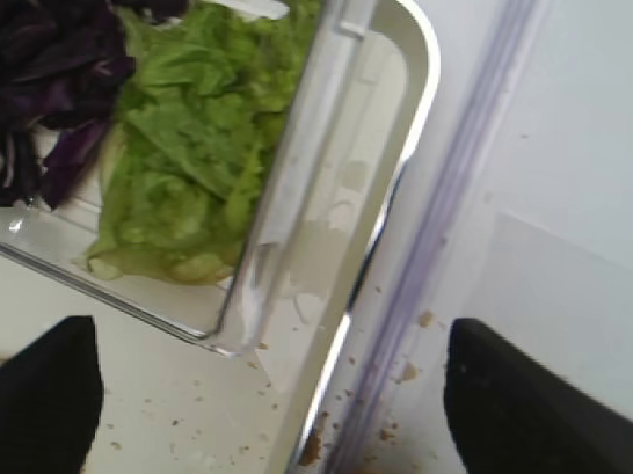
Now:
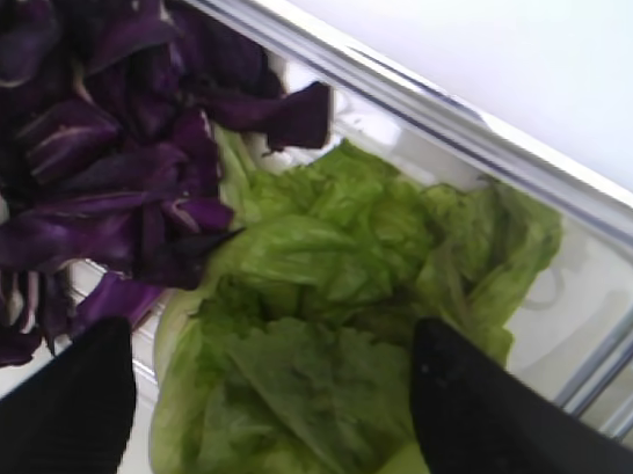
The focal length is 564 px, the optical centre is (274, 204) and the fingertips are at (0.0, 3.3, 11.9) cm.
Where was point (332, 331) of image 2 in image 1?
[199, 101]
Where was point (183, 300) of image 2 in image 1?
[113, 134]
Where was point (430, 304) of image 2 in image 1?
[258, 76]
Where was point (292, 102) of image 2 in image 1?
out of view
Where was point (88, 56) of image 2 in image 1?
out of view
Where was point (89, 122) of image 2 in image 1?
[38, 22]
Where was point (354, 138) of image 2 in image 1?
out of view
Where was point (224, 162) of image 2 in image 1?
[125, 28]
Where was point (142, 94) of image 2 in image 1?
out of view
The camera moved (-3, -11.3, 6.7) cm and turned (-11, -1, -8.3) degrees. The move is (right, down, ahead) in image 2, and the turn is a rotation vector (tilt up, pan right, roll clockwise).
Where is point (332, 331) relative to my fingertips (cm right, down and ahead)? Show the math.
Same point in image 1: (199, 101)
Lens distortion: small
Without the rotation = (199, 101) rotated by (11, 1, 8.3) degrees = (230, -26)
Parallax in y = -26 - 331 = -357 px
Pixels from centre = -26 - 204 = -230 px
Depth = (focal length * move down - pixels from centre * move ahead) / parallax = (564 * (-11.3) - (-230) * 6.7) / (-357) = (-6373.2 - (-1541)) / (-357) = -4832.2 / (-357) = 13.5 cm
Right of the camera = (x - centre x) * depth / focal length = (332 - 274) * 13.5 / 564 = 1.4 cm
Down from the camera = (y - centre y) * depth / focal length = (331 - 204) * 13.5 / 564 = 3.0 cm
From the fingertips = (right, down, depth) - fingertips = (1.4, 3.0, 13.5) - (0.0, 3.3, 11.9) = (1.4, -0.3, 1.6) cm
Between the fingers? no
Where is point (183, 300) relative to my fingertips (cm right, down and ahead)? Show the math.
Same point in image 1: (113, 134)
Lens distortion: small
Without the rotation = (113, 134) rotated by (11, 1, 8.3) degrees = (137, -2)
Parallax in y = -2 - 300 = -302 px
Pixels from centre = -2 - 204 = -206 px
Depth = (focal length * move down - pixels from centre * move ahead) / parallax = (564 * (-11.3) - (-206) * 6.7) / (-302) = (-6373.2 - (-1380.2)) / (-302) = -4993 / (-302) = 16.5 cm
Right of the camera = (x - centre x) * depth / focal length = (183 - 274) * 16.5 / 564 = -2.7 cm
Down from the camera = (y - centre y) * depth / focal length = (300 - 204) * 16.5 / 564 = 2.8 cm
From the fingertips = (right, down, depth) - fingertips = (-2.7, 2.8, 16.5) - (0.0, 3.3, 11.9) = (-2.7, -0.5, 4.6) cm
Between the fingers? no
